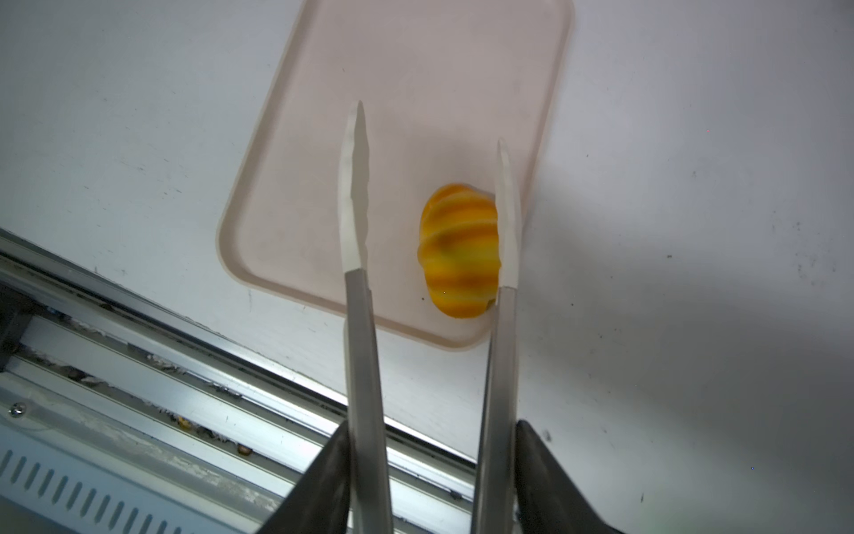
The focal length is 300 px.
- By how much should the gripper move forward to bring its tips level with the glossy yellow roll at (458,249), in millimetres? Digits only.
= 117
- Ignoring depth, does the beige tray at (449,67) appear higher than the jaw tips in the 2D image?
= yes
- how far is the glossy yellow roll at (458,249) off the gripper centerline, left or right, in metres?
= right: 0.018
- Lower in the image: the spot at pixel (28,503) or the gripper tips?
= the spot at pixel (28,503)
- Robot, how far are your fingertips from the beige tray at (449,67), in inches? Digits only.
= 10.5
